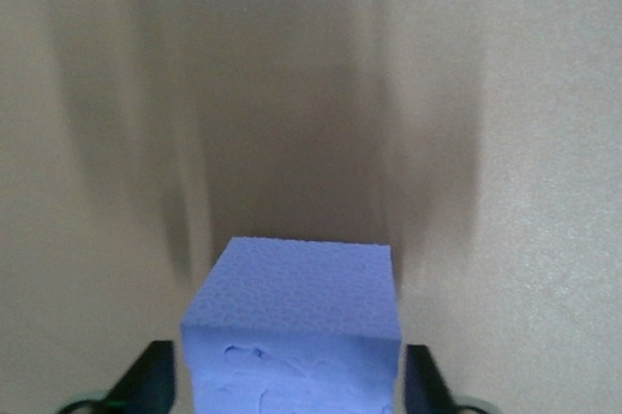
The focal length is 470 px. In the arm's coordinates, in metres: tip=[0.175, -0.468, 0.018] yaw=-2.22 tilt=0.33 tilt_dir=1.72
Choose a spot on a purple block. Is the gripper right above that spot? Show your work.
Purple block: at (293, 334)
Where the gripper would land: (290, 374)
Error right in the picture ~ 0.013 m
Error up in the picture ~ 0.041 m
Picture right, in the arm's axes = (cos(yaw), sin(yaw)) = (cos(-2.22), sin(-2.22)) = (-0.605, -0.797)
Picture up, in the arm's axes = (-sin(yaw), cos(yaw)) = (0.797, -0.605)
Move = error right * picture right + error up * picture up = 0.013 * (-0.605, -0.797) + 0.041 * (0.797, -0.605) = (0.025, -0.035) m
Goal = tip + move = (0.175, -0.468) + (0.025, -0.035) = (0.200, -0.503) m
Length of the move = sqrt(0.025**2 + (-0.035)**2) = 0.043 m
Lined up (within 0.02 m)? 0.043 >= 0.02, so no
